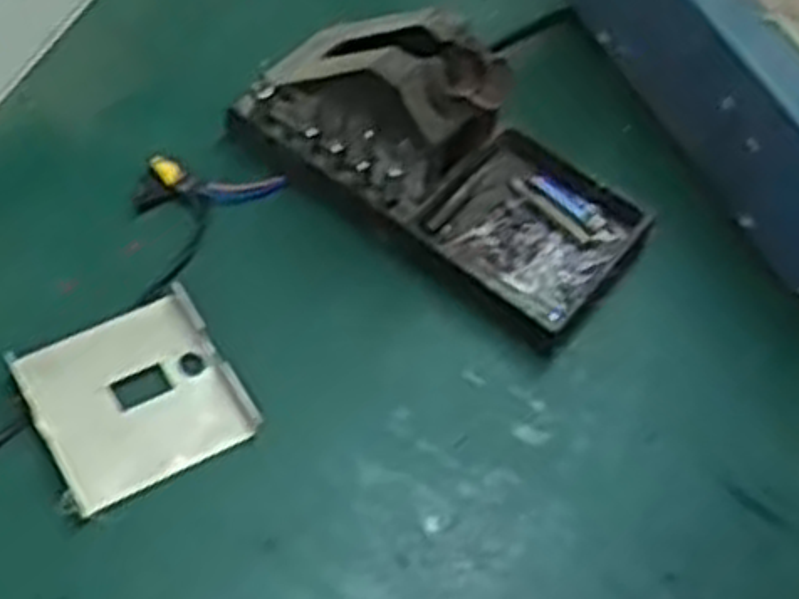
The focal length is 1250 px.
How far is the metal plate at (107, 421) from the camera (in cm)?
44.2
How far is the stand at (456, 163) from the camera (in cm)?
48.7
